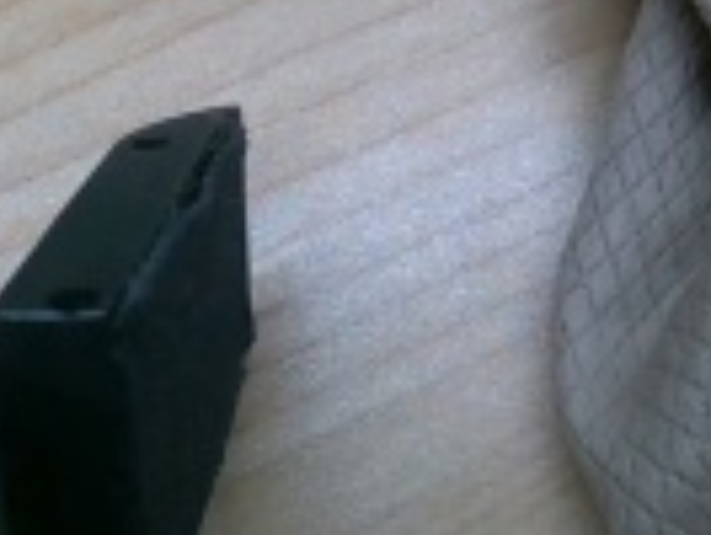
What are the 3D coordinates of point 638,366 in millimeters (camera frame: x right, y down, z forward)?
(24, 8, 97)

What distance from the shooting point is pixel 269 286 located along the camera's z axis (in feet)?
0.370

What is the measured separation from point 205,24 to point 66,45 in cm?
1.5

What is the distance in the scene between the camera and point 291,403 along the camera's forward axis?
0.108 m

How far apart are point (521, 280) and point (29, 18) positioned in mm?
61

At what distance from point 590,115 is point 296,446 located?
0.045 meters

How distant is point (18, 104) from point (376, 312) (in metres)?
0.044

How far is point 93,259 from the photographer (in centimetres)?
7.5

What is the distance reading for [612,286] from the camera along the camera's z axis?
99mm

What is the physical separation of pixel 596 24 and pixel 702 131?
3.3cm

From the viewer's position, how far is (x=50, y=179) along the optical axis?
118 millimetres

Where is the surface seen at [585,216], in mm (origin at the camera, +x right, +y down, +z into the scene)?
(21, -5, 107)

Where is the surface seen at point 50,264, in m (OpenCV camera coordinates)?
(-0.019, 0.000, 0.075)

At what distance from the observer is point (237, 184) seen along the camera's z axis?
3.72 inches

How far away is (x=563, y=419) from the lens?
105 millimetres

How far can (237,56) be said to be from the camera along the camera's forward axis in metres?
0.124

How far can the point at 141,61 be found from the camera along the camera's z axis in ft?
0.407
